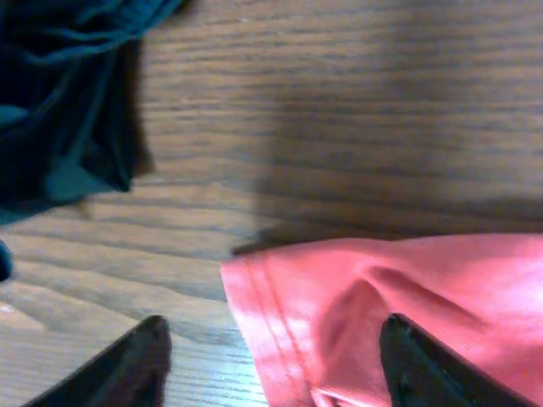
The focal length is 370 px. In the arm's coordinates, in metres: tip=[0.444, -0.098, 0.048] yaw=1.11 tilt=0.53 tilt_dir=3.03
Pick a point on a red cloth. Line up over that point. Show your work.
Red cloth: at (520, 297)
Spot straight below the gripper: (297, 298)
Error right in the picture ≈ 0.076 m
Error up in the picture ≈ 0.004 m
Picture right, in the arm's axes = (cos(yaw), sin(yaw)) = (cos(1.11), sin(1.11)) = (0.445, 0.896)
Picture up, in the arm's axes = (-sin(yaw), cos(yaw)) = (-0.896, 0.445)
Move = error right × picture right + error up × picture up = 0.076 × (0.445, 0.896) + 0.004 × (-0.896, 0.445) = (0.030, 0.070) m
Target = tip + move = (0.444, -0.098) + (0.030, 0.070) = (0.474, -0.028) m
Distance to move = √(0.030² + 0.070²) = 0.076 m
Lined up before the move (within 0.02 m)? 0.076 ≥ 0.02, so no
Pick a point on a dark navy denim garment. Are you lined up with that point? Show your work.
Dark navy denim garment: at (23, 131)
Spot straight below the gripper: (297, 298)
Error right in the picture ≈ -0.088 m
Error up in the picture ≈ 0.059 m
Picture right, in the arm's axes = (cos(yaw), sin(yaw)) = (cos(1.11), sin(1.11)) = (0.445, 0.896)
Picture up, in the arm's axes = (-sin(yaw), cos(yaw)) = (-0.896, 0.445)
Move = error right × picture right + error up × picture up = -0.088 × (0.445, 0.896) + 0.059 × (-0.896, 0.445) = (-0.092, -0.053) m
Target = tip + move = (0.444, -0.098) + (-0.092, -0.053) = (0.352, -0.151) m
Distance to move = √((-0.092)² + (-0.053)²) = 0.106 m
Lined up (within 0.02 m)? 0.106 ≥ 0.02, so no
